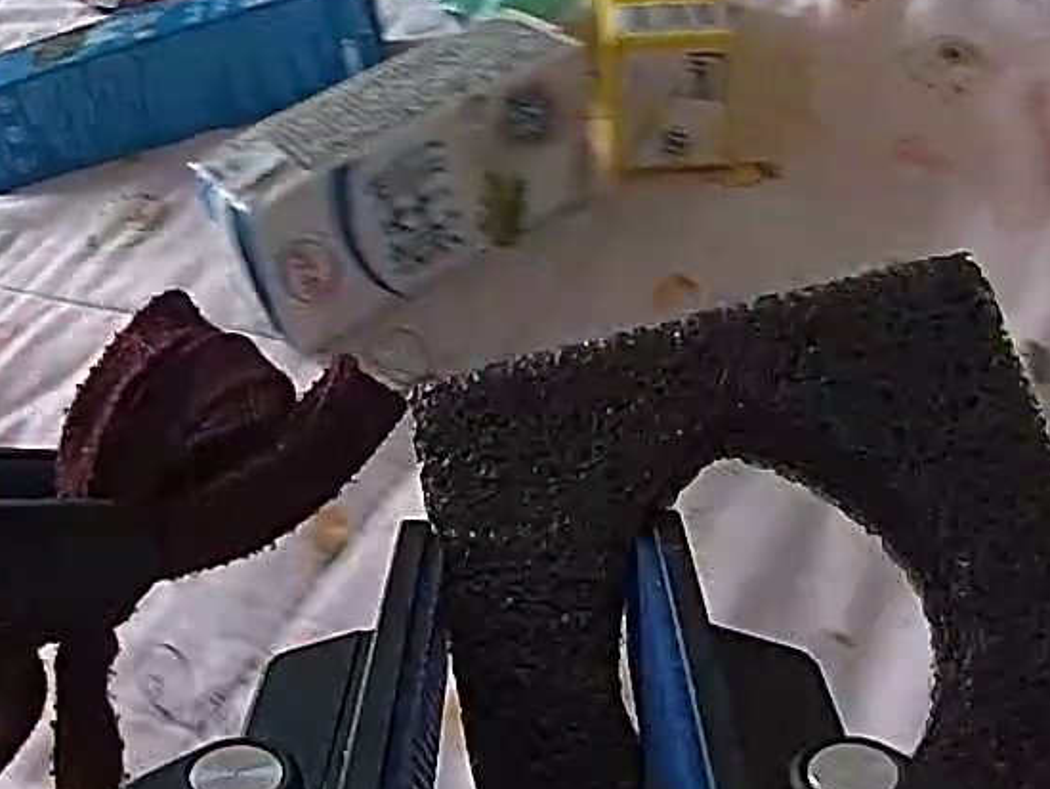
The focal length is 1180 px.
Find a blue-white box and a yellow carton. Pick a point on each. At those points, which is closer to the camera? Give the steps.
Blue-white box: at (207, 60), depth ≈ 44.1 cm
Yellow carton: at (663, 25), depth ≈ 34.8 cm
Depths: 34.8 < 44.1
Closer to the camera: yellow carton
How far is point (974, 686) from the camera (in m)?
0.104
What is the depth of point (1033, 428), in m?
0.117
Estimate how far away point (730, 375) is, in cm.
12.5
